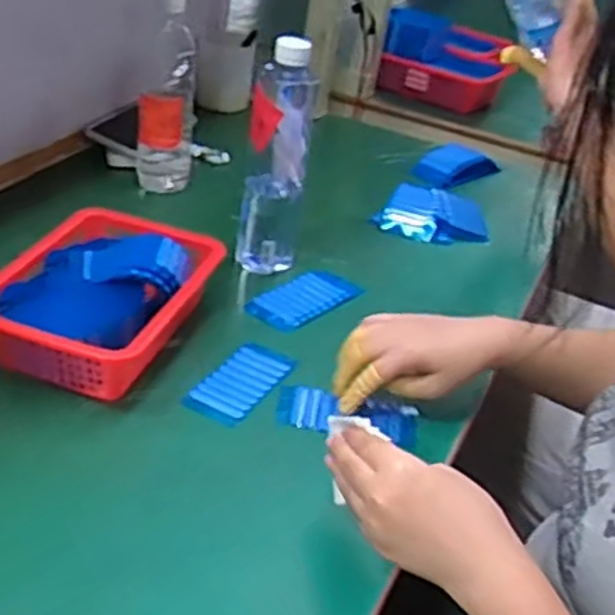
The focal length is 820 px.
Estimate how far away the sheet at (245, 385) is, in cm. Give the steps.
Edges: (203, 414), (269, 349)
Physical span ≈ 8.1 cm
Span in pixels = √((269 − 203)² + (414 − 349)²) = 93 px
Depth = focal length × physical span ÷ span in pixels = 820 × 8.1 ÷ 93 = 71.4 cm
